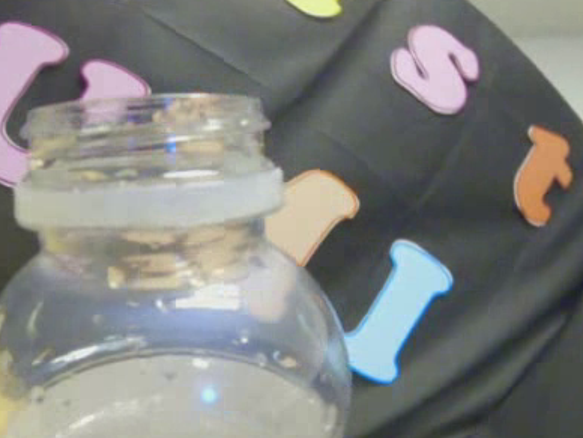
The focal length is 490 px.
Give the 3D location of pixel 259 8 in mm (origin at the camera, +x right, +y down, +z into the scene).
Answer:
(-37, -466, 866)

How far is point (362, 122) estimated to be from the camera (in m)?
0.914

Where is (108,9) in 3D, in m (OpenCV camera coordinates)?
(-0.292, -0.449, 0.774)

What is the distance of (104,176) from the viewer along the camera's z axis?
0.068 meters

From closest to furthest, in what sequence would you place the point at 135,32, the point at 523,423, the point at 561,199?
the point at 135,32, the point at 523,423, the point at 561,199

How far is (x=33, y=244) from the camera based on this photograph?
72.1 centimetres

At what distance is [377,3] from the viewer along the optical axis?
959 millimetres

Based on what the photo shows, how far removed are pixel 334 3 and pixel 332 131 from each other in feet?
1.075

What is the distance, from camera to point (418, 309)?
3.072 ft

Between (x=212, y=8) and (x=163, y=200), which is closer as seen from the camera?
(x=163, y=200)

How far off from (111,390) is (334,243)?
32.42 inches

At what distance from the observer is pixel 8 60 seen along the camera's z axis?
720mm

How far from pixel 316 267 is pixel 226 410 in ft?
2.637

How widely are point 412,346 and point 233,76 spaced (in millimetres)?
666

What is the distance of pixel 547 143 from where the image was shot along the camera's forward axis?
112.9cm

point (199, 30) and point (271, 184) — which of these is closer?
point (271, 184)

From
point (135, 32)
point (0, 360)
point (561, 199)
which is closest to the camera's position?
point (0, 360)

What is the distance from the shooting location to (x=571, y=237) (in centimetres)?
114.6

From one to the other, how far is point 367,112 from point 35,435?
0.922 metres

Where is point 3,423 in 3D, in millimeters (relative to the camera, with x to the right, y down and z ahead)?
(-45, 36, 62)

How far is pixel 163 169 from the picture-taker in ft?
0.227

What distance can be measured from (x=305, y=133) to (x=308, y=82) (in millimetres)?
113

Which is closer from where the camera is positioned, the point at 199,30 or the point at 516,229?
the point at 199,30
